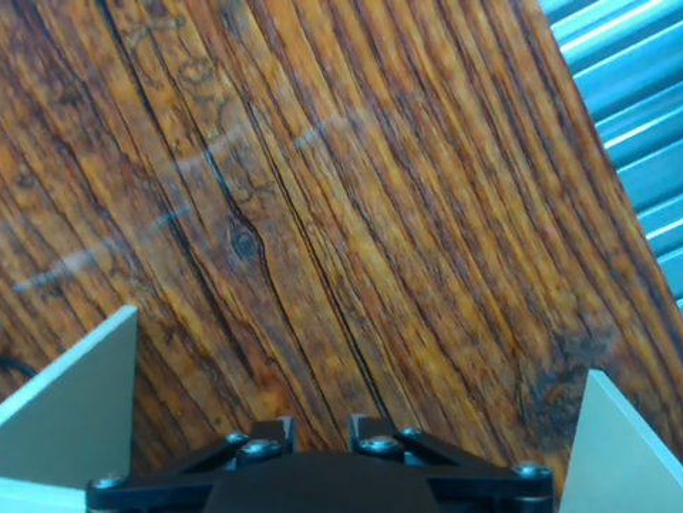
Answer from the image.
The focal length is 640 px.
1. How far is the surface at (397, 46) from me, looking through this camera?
19.5 inches
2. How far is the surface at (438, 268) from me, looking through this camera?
20.5 inches
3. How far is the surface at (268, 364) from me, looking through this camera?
21.5 inches
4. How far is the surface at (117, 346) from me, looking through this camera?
19.4 inches
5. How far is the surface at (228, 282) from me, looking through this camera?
21.2 inches
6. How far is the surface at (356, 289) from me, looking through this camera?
20.8 inches
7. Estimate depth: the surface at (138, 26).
20.0 inches
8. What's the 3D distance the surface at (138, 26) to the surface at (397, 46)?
8.1 inches
